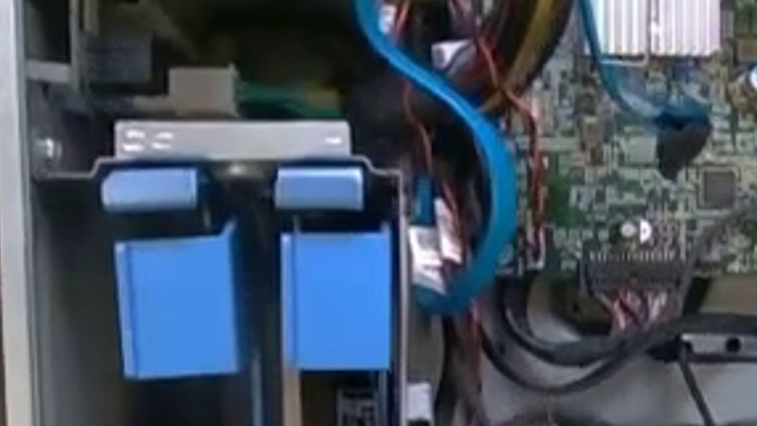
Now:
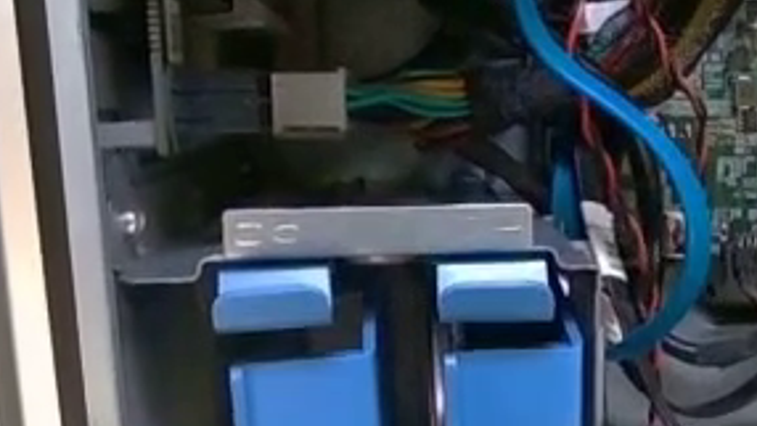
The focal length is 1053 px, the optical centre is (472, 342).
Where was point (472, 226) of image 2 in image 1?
[305, 139]
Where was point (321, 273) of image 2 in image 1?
[190, 172]
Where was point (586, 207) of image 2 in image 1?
[437, 203]
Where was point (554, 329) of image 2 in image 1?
[367, 221]
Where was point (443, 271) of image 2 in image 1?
[282, 172]
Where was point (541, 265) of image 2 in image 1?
[357, 170]
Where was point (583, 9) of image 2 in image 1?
[441, 46]
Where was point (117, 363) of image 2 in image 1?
[27, 223]
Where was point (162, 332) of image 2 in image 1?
[68, 224]
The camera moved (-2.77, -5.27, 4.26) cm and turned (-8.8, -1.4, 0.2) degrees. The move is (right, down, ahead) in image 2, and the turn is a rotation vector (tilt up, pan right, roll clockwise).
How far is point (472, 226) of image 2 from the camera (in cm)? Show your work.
In image 1: (305, 139)
Lens distortion: small
With the camera's turn undone = (305, 139) rotated by (8.8, 1.4, -0.2) degrees = (324, -34)
Shift in y = -34 - 226 = -260 px
Pixels from centre = -34 - 342 = -376 px
Depth = (focal length * move down - pixels from centre * move ahead) / shift = (1053 * (-5.27) - (-376) * 4.26) / (-260) = (-5549.31 - (-1601.76)) / (-260) = -3947.55 / (-260) = 15.2 cm
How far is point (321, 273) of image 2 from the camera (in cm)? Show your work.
In image 1: (190, 172)
Lens distortion: small
With the camera's turn undone = (190, 172) rotated by (8.8, 1.4, -0.2) degrees = (207, 3)
Shift in y = 3 - 273 = -270 px
Pixels from centre = 3 - 342 = -339 px
Depth = (focal length * move down - pixels from centre * move ahead) / shift = (1053 * (-5.27) - (-339) * 4.26) / (-270) = (-5549.31 - (-1444.14)) / (-270) = -4105.17 / (-270) = 15.2 cm
